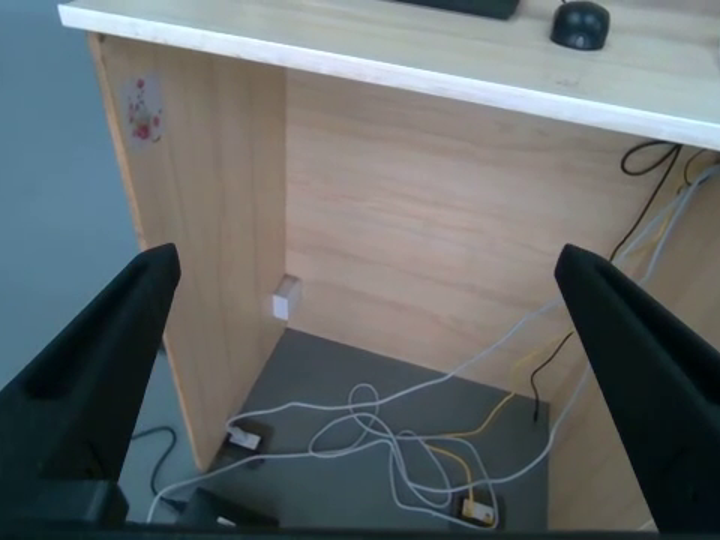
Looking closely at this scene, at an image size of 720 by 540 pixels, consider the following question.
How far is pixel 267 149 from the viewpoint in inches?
36.30

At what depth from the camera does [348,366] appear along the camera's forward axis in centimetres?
130.1

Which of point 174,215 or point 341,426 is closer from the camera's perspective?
point 174,215

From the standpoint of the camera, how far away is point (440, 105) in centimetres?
88.8

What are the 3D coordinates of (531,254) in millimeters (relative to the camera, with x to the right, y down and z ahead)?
(349, -32, 1025)

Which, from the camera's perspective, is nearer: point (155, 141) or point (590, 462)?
point (155, 141)

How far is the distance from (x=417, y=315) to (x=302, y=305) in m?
0.304

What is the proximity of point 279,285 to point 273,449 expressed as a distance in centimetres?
38.4

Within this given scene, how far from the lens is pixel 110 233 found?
1516 millimetres

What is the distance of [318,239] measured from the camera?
1.142 m

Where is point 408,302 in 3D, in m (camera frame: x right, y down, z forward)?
(0.118, 0.077, 1.195)

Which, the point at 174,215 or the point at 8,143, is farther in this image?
the point at 8,143

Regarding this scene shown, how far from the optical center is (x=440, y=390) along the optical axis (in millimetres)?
1264

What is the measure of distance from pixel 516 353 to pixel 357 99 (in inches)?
27.39

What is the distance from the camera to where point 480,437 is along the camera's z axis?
118.8 centimetres

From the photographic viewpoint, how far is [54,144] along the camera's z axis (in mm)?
1806

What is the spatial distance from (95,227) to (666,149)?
1507 mm
